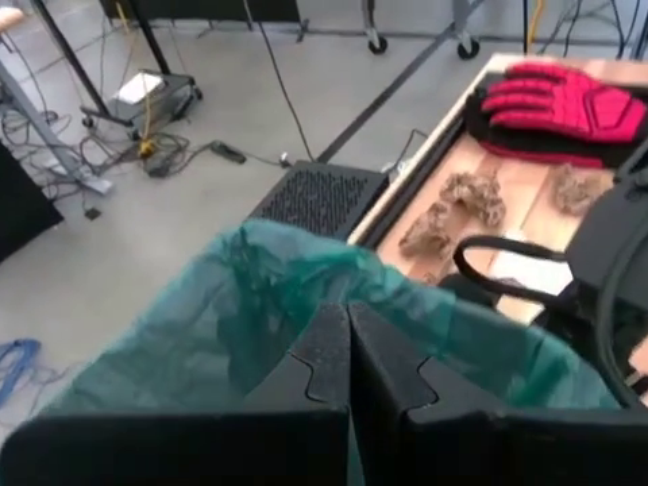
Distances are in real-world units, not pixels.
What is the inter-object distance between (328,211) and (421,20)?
2.492m

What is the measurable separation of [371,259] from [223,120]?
2520 millimetres

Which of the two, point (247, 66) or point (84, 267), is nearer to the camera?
point (84, 267)

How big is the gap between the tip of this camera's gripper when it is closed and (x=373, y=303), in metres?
0.101

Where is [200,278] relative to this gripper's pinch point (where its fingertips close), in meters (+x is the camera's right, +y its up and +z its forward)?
(-0.077, 0.000, 0.137)

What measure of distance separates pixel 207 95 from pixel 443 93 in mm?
1512

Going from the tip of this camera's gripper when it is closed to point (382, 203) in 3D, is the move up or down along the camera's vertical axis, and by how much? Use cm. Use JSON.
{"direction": "up", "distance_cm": 7.3}

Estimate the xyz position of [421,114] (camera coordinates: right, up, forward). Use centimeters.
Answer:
(47.5, 62.7, 214.5)

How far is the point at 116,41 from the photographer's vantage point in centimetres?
337.0

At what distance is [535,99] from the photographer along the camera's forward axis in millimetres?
600

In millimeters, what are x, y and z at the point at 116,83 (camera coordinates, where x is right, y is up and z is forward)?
(-1422, 1097, 2950)

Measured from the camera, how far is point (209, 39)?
3.578 meters

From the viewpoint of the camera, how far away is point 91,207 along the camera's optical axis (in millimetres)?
2199

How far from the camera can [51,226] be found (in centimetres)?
215.3

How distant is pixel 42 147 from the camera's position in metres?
2.292

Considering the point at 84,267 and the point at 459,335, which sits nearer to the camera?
the point at 459,335

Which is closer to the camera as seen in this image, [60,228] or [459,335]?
[459,335]

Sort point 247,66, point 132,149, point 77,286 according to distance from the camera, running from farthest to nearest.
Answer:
point 247,66
point 132,149
point 77,286

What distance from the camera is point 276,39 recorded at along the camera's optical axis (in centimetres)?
326.9

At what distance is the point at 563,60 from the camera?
77.6 centimetres

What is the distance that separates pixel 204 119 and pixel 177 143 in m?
0.260

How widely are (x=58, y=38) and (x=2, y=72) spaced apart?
1.847ft

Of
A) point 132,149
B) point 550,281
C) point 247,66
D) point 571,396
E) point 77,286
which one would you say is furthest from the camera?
point 247,66

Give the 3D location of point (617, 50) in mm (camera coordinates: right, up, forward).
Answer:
(1465, 960, 2212)

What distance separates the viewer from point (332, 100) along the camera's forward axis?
95.35 inches

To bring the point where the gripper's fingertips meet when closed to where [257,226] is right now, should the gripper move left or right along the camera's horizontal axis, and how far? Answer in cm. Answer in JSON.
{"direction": "left", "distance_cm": 4.7}

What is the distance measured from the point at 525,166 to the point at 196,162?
1970 millimetres
